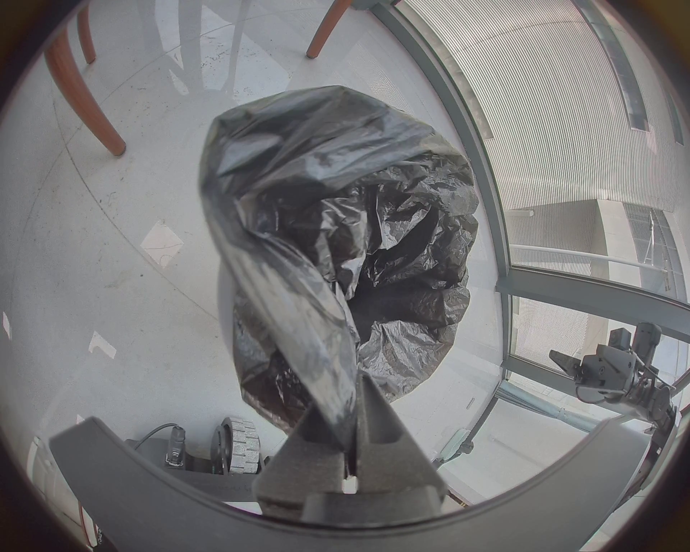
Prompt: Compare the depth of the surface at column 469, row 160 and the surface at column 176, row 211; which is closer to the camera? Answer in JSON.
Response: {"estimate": "surface at column 176, row 211"}

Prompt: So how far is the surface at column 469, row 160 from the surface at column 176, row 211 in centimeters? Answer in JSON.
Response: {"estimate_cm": 93.7}

